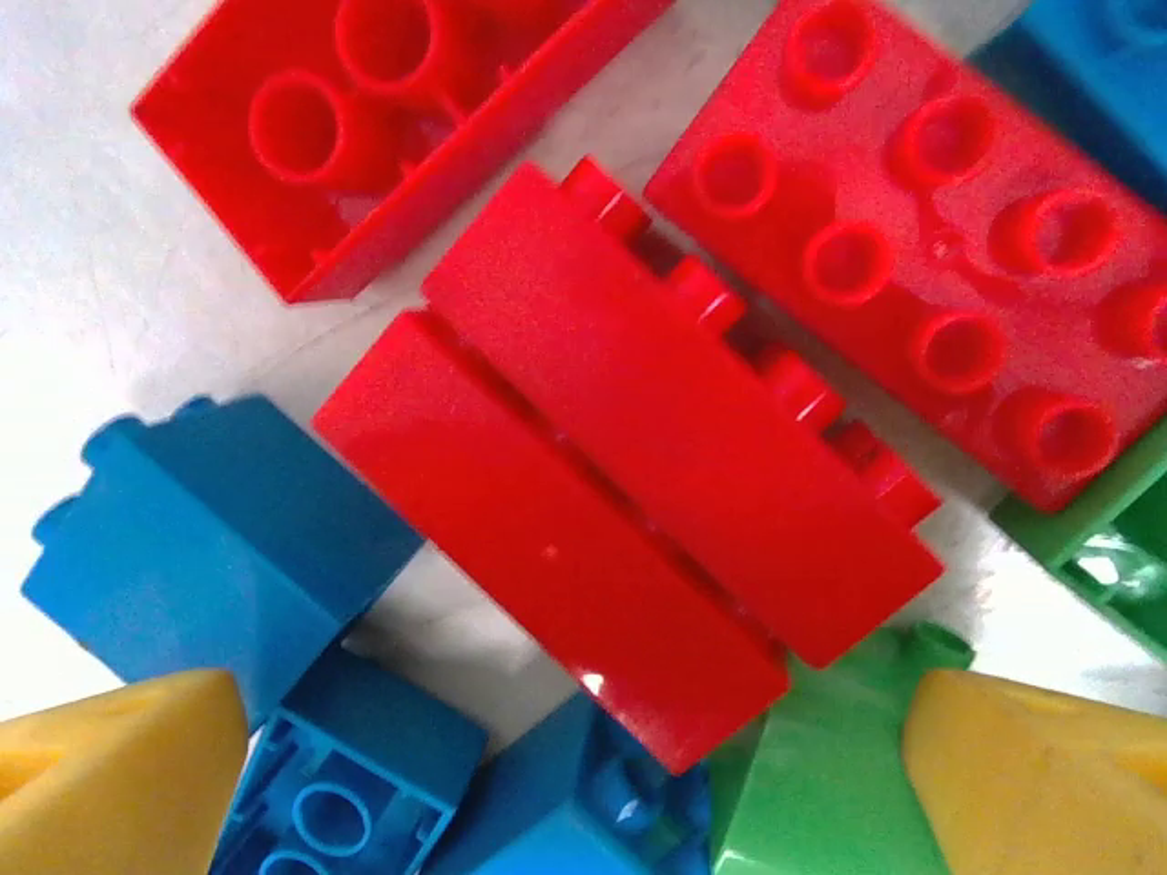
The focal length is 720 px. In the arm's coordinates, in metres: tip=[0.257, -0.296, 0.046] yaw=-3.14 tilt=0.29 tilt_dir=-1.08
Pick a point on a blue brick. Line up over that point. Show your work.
Blue brick: at (221, 545)
Where the gripper would land: (579, 710)
Offset right in the picture ≈ -0.047 m
Offset up in the picture ≈ 0.021 m
Picture right, in the arm's axes = (cos(yaw), sin(yaw)) = (cos(-3.14), sin(-3.14)) = (-1.000, -0.002)
Picture up, in the arm's axes = (-sin(yaw), cos(yaw)) = (0.002, -1.000)
Move = offset right × picture right + offset up × picture up = -0.047 × (-1.000, -0.002) + 0.021 × (0.002, -1.000) = (0.047, -0.021) m
Goal = tip + move = (0.257, -0.296) + (0.047, -0.021) = (0.304, -0.317) m
Distance to move = √(0.047² + (-0.021)²) = 0.051 m
Lined up before the move (within 0.02 m)? 0.051 ≥ 0.02, so no
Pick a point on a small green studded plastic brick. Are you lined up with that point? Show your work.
Small green studded plastic brick: at (812, 792)
Where the gripper would land: (579, 710)
Offset right in the picture ≈ 0.029 m
Offset up in the picture ≈ -0.007 m
Picture right, in the arm's axes = (cos(yaw), sin(yaw)) = (cos(-3.14), sin(-3.14)) = (-1.000, -0.002)
Picture up, in the arm's axes = (-sin(yaw), cos(yaw)) = (0.002, -1.000)
Move = offset right × picture right + offset up × picture up = 0.029 × (-1.000, -0.002) + (-0.007) × (0.002, -1.000) = (-0.029, 0.007) m
Goal = tip + move = (0.257, -0.296) + (-0.029, 0.007) = (0.228, -0.289) m
Distance to move = √((-0.029)² + 0.007²) = 0.030 m
Lined up (within 0.02 m)? 0.030 ≥ 0.02, so no
